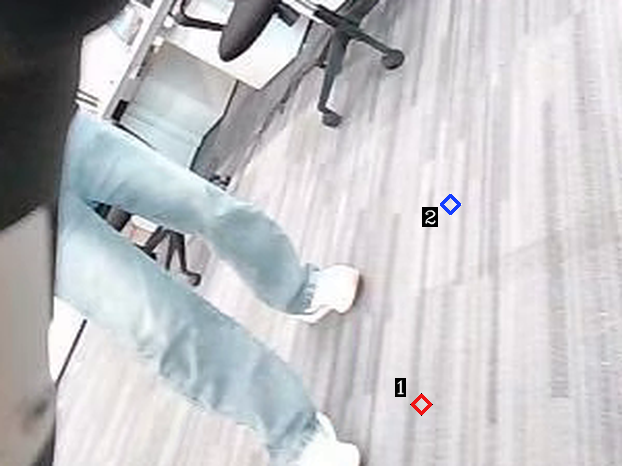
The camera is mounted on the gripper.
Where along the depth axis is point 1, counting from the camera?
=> 1.4 meters
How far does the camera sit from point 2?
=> 1.7 meters
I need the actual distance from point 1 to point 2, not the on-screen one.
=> 0.5 meters
